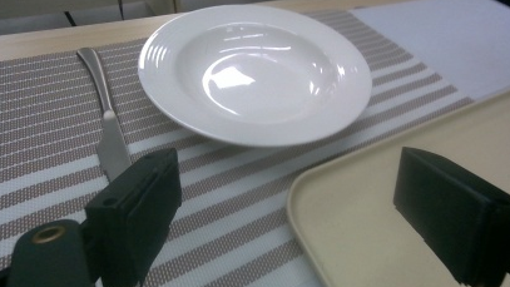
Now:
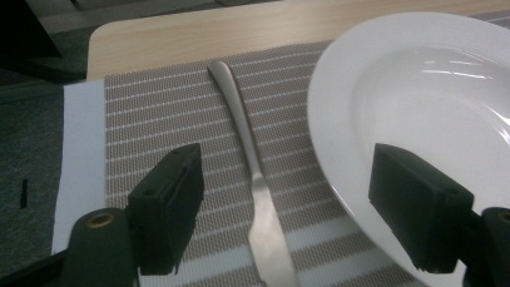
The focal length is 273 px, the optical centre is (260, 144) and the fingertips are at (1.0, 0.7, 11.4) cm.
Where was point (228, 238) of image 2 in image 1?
[81, 152]
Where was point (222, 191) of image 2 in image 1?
[80, 125]
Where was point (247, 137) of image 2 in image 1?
[105, 92]
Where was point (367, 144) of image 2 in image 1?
[195, 90]
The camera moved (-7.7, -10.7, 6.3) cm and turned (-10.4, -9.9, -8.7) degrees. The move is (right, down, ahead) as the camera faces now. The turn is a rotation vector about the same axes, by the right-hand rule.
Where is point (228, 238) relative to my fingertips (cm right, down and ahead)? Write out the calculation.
Same point in image 1: (81, 152)
Lens distortion: small
Without the rotation = (81, 152) rotated by (10.4, 9.9, 8.7) degrees = (144, 82)
Parallax in y = 82 - 238 = -156 px
Pixels from centre = 82 - 144 = -62 px
Depth = (focal length · move down - pixels from centre · move ahead) / parallax = (273 · (-10.7) - (-62) · 6.3) / (-156) = (-2921.1 - (-390.6)) / (-156) = -2530.5 / (-156) = 16.2 cm
Right of the camera = (x - centre x) · depth / focal length = (228 - 260) · 16.2 / 273 = -1.9 cm
Down from the camera = (y - centre y) · depth / focal length = (238 - 144) · 16.2 / 273 = 5.6 cm
Offset = (right, down, depth) - fingertips = (-1.9, 5.6, 16.2) - (1.0, 0.7, 11.4) = (-2.9, 4.9, 4.8) cm
Between the fingers? no
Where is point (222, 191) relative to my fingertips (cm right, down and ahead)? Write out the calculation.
Same point in image 1: (80, 125)
Lens distortion: small
Without the rotation = (80, 125) rotated by (10.4, 9.9, 8.7) degrees = (144, 56)
Parallax in y = 56 - 191 = -135 px
Pixels from centre = 56 - 144 = -88 px
Depth = (focal length · move down - pixels from centre · move ahead) / parallax = (273 · (-10.7) - (-88) · 6.3) / (-135) = (-2921.1 - (-554.4)) / (-135) = -2366.7 / (-135) = 17.5 cm
Right of the camera = (x - centre x) · depth / focal length = (222 - 260) · 17.5 / 273 = -2.4 cm
Down from the camera = (y - centre y) · depth / focal length = (191 - 144) · 17.5 / 273 = 3.0 cm
Offset = (right, down, depth) - fingertips = (-2.4, 3.0, 17.5) - (1.0, 0.7, 11.4) = (-3.4, 2.3, 6.1) cm
Between the fingers? no
